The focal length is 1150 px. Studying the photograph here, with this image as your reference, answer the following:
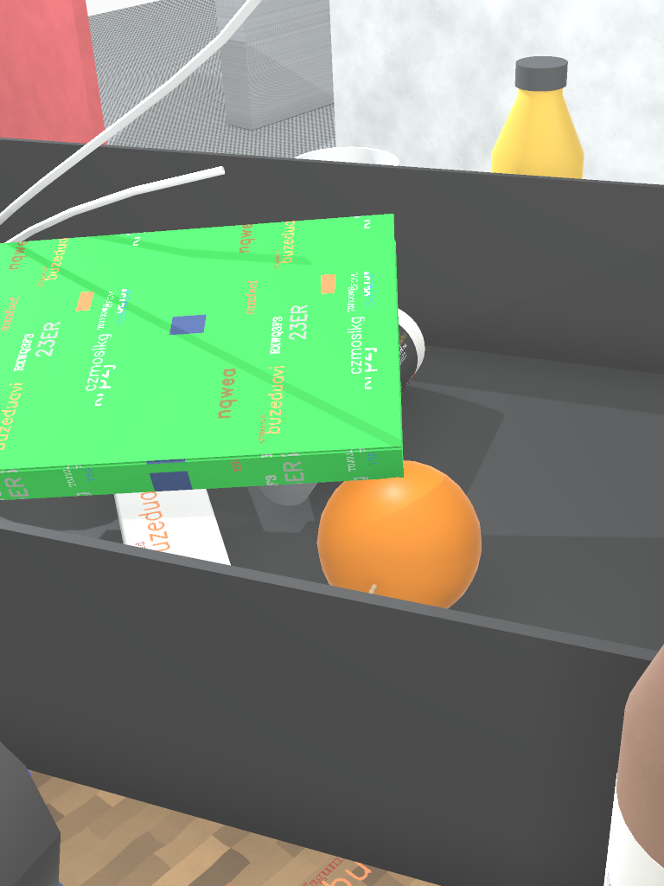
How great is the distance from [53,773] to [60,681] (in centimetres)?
5.4

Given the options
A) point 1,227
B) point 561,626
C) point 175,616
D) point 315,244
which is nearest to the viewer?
point 175,616

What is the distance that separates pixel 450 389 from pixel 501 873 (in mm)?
360

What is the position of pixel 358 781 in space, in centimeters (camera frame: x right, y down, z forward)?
(0.9, 11.4, 38.7)

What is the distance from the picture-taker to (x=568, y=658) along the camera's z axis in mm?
328

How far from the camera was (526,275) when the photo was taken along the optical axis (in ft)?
2.301

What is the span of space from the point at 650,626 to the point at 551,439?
162 millimetres

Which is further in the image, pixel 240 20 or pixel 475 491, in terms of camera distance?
pixel 475 491

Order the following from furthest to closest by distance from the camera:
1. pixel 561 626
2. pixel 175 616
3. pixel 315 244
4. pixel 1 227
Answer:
pixel 1 227, pixel 315 244, pixel 561 626, pixel 175 616

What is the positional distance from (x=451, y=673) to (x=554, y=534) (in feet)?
0.765

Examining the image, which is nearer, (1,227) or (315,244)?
(315,244)

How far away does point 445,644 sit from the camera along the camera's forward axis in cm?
34.2

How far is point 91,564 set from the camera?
380mm

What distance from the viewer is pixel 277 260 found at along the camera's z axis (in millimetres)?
573

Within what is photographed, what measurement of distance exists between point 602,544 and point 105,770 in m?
0.260

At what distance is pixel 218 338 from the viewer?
535 mm

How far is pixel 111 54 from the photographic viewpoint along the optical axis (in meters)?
4.948

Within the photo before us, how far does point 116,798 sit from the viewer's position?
1.443 feet

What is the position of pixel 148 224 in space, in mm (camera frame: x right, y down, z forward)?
(-125, -149, 781)

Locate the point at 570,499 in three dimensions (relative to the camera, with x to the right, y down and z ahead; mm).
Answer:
(123, 29, 592)

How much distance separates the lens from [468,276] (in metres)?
0.716

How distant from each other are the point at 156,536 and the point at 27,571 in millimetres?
120
